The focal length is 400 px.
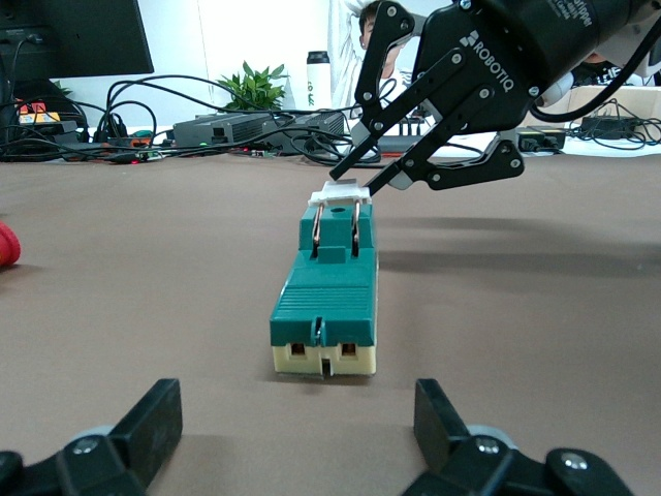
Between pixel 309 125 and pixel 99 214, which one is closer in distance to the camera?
pixel 99 214

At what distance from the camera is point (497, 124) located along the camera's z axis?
0.245 meters

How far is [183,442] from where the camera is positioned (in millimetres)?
144

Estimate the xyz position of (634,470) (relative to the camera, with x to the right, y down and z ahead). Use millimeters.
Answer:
(97, 70, 128)

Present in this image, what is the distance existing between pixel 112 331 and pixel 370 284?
14.1 cm

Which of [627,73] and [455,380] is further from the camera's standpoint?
[627,73]

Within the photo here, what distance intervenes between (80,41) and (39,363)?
85.1cm

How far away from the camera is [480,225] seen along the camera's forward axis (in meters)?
0.345

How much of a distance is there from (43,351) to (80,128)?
982 millimetres

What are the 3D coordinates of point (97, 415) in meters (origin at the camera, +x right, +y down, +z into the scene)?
(-0.093, 0.065, 0.157)

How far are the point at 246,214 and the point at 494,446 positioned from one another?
0.331 meters

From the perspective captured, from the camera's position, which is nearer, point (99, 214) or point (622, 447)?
point (622, 447)

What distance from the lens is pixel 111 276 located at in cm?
27.6

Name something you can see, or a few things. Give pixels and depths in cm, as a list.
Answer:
- white slider (341,191): 25.8 cm

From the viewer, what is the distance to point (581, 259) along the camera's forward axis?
0.899ft

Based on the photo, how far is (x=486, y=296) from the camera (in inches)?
9.20

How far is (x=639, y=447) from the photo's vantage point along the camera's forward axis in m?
0.136

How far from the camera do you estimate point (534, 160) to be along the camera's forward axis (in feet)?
1.983
